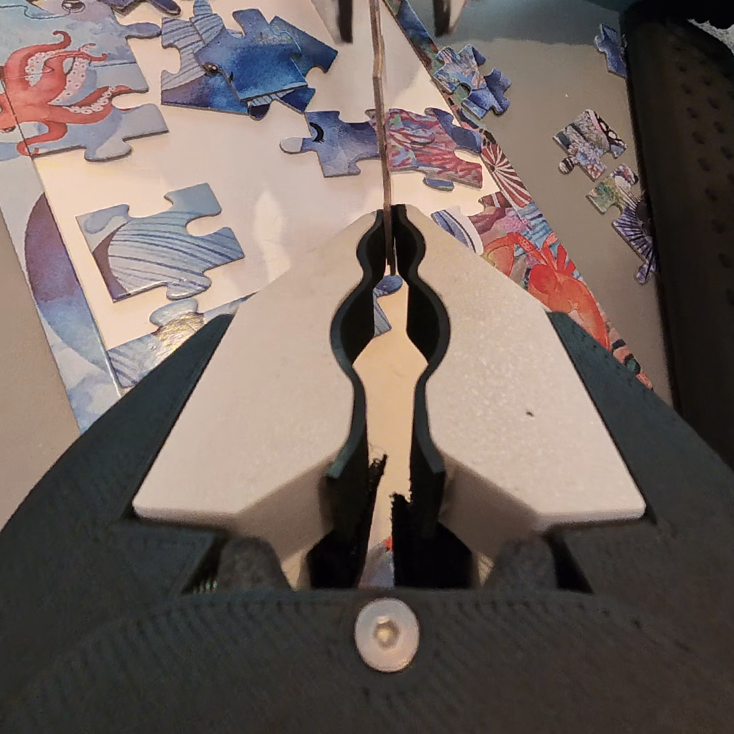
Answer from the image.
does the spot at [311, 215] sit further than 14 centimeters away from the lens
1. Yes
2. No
1
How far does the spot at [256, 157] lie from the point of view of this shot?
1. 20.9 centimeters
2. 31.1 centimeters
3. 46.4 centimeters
1
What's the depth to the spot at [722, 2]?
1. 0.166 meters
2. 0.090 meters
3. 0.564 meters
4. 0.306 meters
4
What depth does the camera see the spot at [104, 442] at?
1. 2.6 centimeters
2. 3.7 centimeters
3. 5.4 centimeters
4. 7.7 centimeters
4
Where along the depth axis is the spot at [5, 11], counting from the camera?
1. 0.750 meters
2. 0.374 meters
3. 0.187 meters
3
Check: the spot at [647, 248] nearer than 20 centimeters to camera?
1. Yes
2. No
2
